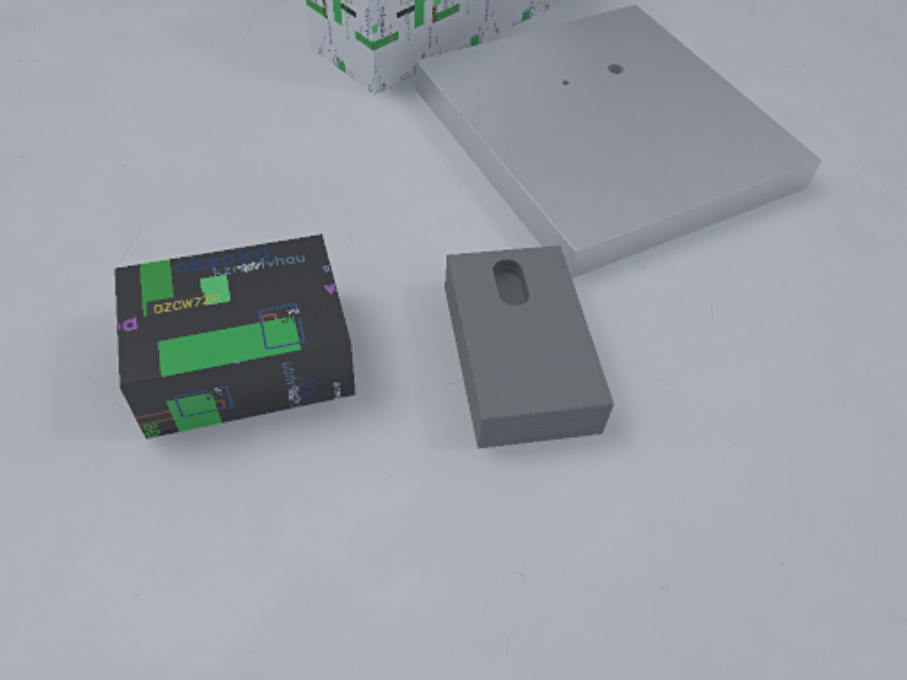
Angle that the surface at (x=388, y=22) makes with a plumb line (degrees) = 0
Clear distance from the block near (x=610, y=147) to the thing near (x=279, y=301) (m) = 0.114
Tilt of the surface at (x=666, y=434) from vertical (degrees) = 90
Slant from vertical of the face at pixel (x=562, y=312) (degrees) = 90
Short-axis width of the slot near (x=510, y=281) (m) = 0.014
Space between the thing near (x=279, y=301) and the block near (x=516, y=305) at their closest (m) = 0.050
